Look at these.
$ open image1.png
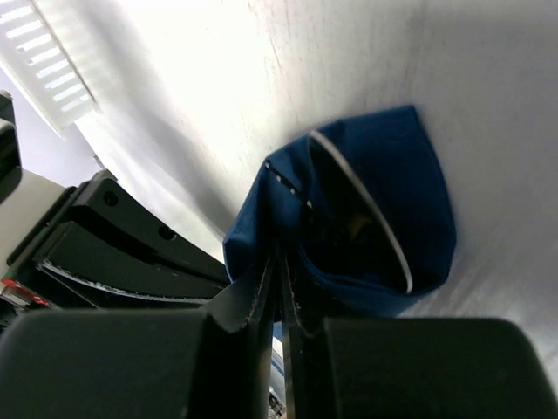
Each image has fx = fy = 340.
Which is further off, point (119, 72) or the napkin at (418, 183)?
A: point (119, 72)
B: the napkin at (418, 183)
A
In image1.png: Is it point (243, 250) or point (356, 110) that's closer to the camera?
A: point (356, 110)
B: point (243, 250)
A
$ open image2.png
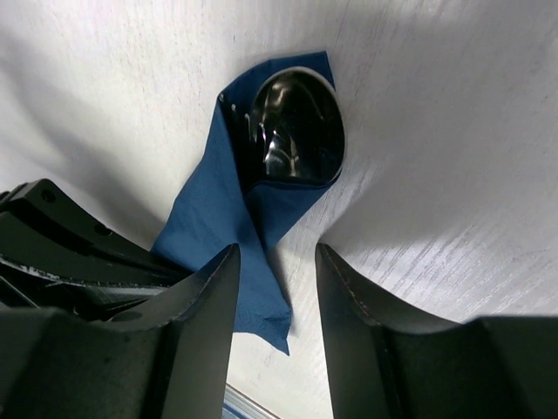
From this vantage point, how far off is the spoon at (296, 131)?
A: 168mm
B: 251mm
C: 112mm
C
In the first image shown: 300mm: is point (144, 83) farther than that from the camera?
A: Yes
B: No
B
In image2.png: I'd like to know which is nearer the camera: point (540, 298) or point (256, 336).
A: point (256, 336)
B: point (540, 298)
B
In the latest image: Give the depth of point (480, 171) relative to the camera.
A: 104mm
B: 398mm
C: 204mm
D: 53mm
A
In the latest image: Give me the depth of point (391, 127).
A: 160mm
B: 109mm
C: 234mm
B
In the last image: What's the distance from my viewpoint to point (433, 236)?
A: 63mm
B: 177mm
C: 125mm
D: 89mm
C
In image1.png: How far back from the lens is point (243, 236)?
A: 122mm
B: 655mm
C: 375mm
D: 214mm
A
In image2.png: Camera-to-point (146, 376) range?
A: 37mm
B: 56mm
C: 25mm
B
